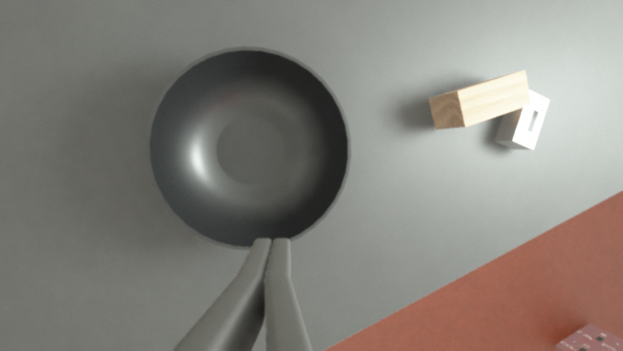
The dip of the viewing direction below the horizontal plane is 75°.
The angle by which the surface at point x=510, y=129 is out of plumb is 1°.
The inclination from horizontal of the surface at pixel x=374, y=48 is 0°.
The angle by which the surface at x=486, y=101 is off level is 0°.
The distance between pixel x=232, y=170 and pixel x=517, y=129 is 0.336m.
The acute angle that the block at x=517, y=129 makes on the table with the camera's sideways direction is 71°.
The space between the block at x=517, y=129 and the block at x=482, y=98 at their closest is 0.014m.
